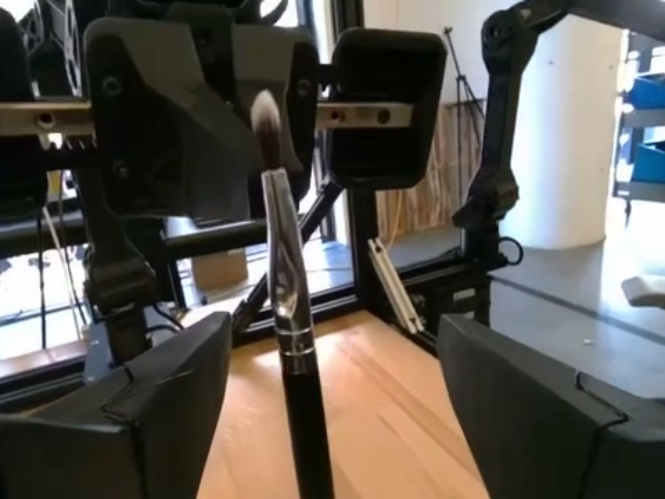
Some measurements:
Euclidean distance, fingertips → the thin dark paintbrush @ 298,362 (millimetres)? A rough figure will do. Write numbers in words.
Answer: Twenty-one millimetres
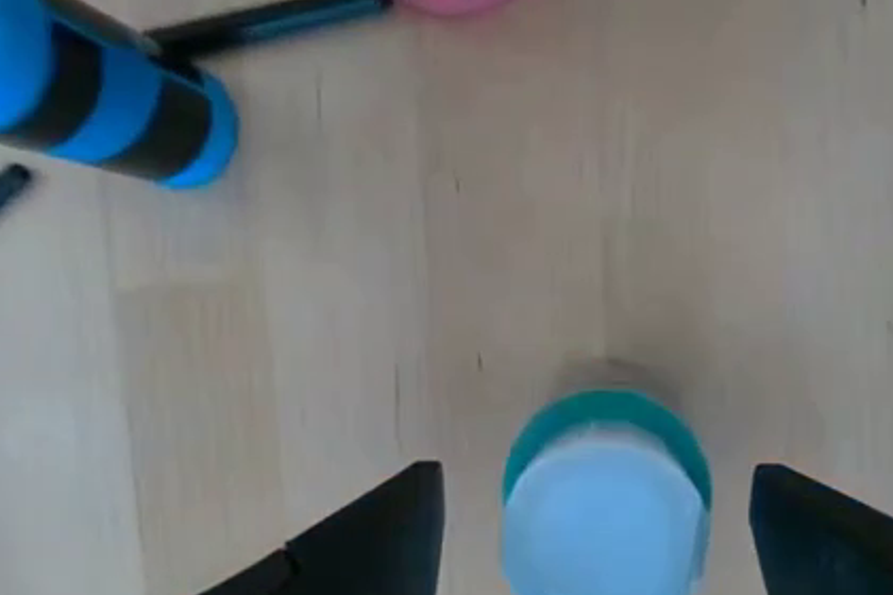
Euclidean distance, fingertips → the teal bottle @ 604,519 (millimetres)? A rough figure will do. Write numbers in words.
Answer: Twenty-one millimetres
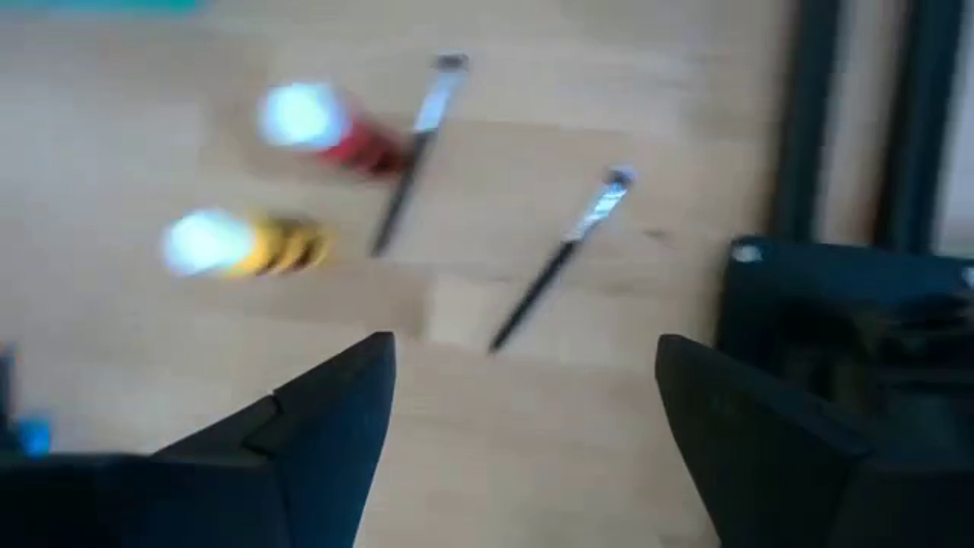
Euclidean distance, fingertips → the red bottle @ 344,137 (millimetres)? A rough figure will do. Write numbers in words.
Answer: One hundred sixty-nine millimetres
